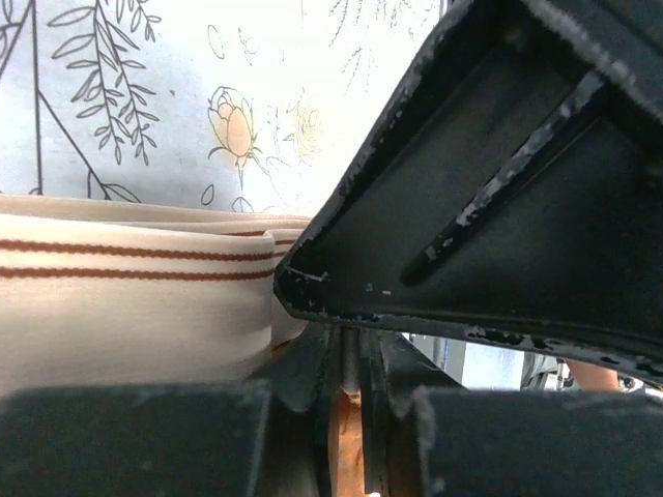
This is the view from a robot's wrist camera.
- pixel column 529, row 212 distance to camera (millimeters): 74
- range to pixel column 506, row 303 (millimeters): 78
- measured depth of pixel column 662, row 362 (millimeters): 59
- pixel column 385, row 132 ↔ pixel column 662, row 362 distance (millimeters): 57
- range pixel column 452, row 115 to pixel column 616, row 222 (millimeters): 33
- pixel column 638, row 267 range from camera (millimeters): 66
